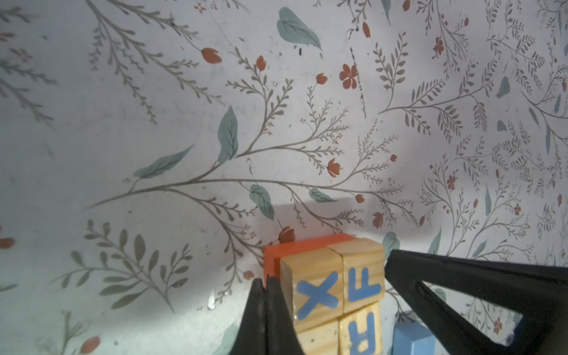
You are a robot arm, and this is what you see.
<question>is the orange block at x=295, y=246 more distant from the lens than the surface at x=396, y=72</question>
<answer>no</answer>
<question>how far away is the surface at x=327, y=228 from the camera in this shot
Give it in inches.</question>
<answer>5.3 in.</answer>
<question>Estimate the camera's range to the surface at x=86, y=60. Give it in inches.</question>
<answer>Estimated at 3.4 in.</answer>
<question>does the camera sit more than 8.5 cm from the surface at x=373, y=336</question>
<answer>yes</answer>
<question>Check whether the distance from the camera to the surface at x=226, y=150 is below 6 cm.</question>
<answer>no</answer>
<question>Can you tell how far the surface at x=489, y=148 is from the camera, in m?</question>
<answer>I'd estimate 0.208 m.</answer>
